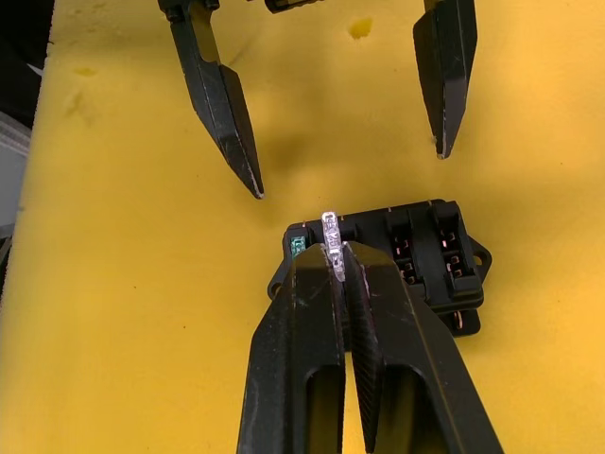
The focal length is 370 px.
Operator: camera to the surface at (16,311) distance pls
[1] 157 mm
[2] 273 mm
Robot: [1]
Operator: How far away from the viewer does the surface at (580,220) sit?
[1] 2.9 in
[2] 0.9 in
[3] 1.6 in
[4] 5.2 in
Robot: [4]
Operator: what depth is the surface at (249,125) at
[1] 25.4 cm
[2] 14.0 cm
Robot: [2]
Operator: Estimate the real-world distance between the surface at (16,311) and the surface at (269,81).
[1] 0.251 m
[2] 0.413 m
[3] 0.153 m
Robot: [3]
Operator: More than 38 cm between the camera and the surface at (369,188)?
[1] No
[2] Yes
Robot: [1]
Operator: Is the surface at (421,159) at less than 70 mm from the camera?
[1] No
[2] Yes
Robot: [1]
